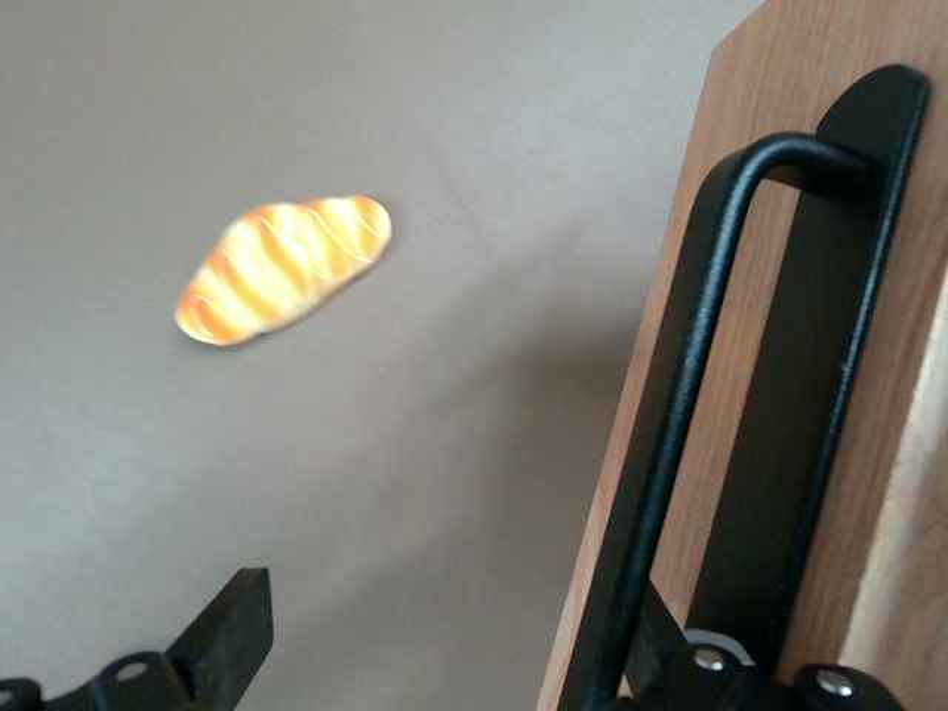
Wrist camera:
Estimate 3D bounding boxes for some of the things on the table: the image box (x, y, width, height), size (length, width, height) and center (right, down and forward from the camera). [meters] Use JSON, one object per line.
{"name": "bread roll", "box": [175, 196, 216, 149], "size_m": [0.130, 0.061, 0.035], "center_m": [-0.112, -0.054, 0.340]}

